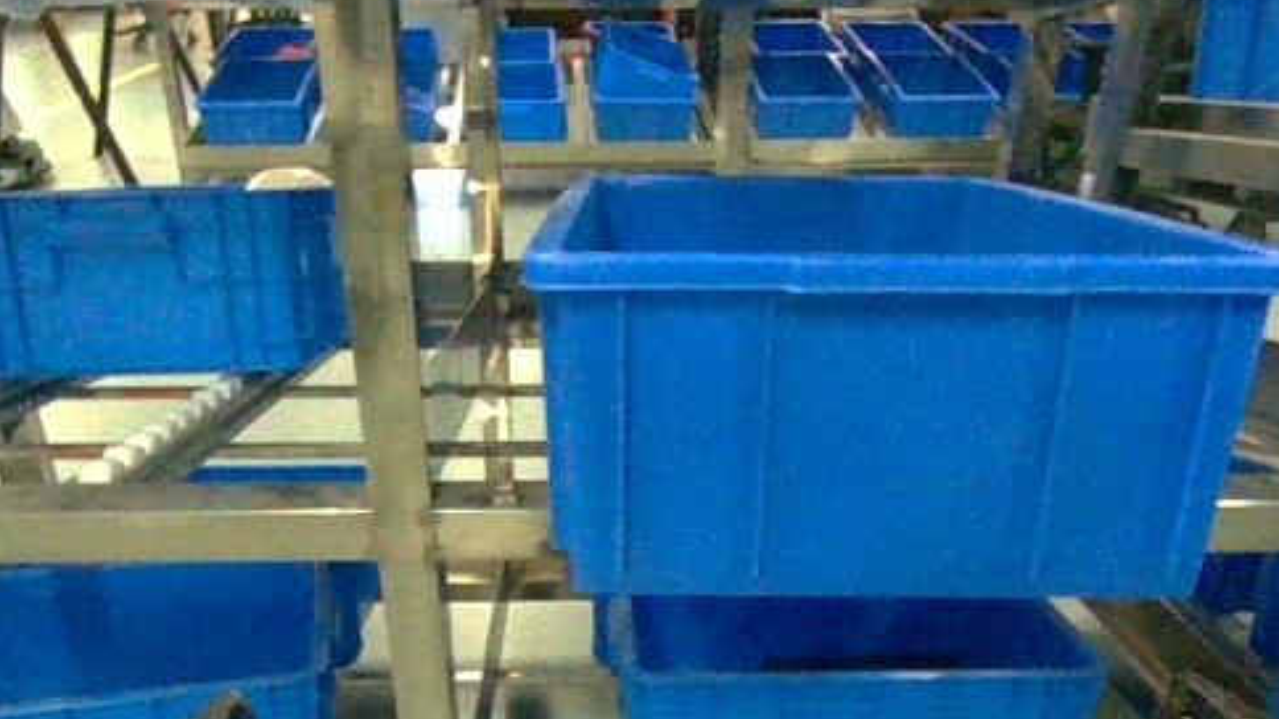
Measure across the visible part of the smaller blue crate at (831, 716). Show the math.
Actual size: about 40.7 cm
Edges: (627, 716), (1090, 716)
Size in pixels = 1090 - 627 = 463 px
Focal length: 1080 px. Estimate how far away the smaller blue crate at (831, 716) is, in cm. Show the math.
Distance = focal length * actual size / size in pixels = 1080 * 40.7 / 463 = 94.9 cm
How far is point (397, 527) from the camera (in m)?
0.666
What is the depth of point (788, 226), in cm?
89.1
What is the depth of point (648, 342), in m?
0.484
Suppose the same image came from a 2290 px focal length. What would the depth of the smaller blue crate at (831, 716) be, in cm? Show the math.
Distance = focal length * actual size / size in pixels = 2290 * 40.7 / 463 = 201.3 cm
